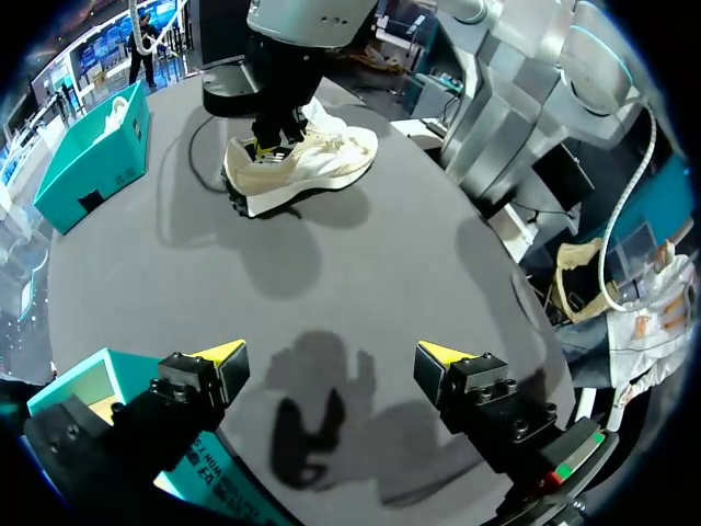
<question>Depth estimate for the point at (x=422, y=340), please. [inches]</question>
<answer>Somewhere near 12.0 in.</answer>
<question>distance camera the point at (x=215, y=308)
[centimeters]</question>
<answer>It's about 27.2 cm away.</answer>
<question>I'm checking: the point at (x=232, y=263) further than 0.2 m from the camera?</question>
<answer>yep</answer>
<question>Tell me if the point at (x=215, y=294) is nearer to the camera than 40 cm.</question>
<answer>yep</answer>
